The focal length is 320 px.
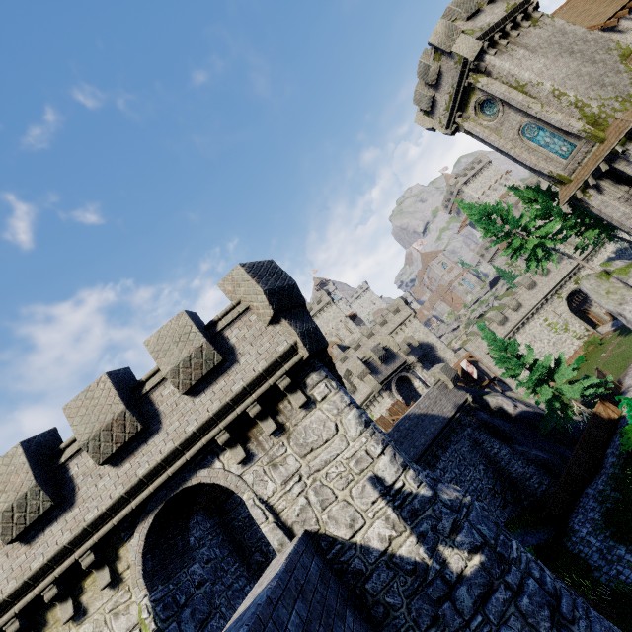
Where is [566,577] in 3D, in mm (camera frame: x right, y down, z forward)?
(12700, 13251, 16031)

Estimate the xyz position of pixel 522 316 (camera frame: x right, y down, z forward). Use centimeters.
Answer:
(2885, 7, 4406)

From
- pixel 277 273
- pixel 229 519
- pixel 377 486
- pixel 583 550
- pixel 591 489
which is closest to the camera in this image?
pixel 377 486

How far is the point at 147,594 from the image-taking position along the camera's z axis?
714 centimetres

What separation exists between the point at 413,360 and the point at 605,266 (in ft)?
83.6

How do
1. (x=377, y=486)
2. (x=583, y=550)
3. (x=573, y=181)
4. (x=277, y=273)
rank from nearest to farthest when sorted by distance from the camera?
(x=377, y=486) < (x=277, y=273) < (x=583, y=550) < (x=573, y=181)

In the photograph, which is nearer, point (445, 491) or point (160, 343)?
point (445, 491)

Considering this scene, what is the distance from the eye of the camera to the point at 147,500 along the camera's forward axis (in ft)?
25.1

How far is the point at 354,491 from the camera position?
288 inches

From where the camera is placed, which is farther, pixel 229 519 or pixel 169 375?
pixel 229 519

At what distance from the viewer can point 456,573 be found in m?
6.42

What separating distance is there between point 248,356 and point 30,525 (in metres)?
6.29

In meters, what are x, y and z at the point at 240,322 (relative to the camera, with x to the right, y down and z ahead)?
(-2.07, 0.18, 8.67)

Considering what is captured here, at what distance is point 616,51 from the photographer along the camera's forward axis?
20250mm

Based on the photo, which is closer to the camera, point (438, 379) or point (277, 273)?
point (277, 273)

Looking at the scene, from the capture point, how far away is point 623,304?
23.0 meters

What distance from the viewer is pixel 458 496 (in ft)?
24.0

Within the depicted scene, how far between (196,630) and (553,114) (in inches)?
1201

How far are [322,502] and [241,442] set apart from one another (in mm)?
2424

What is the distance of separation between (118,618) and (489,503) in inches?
908

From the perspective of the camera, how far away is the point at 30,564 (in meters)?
7.31

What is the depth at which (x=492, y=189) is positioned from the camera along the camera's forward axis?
7325cm

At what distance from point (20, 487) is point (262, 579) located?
20.5 ft
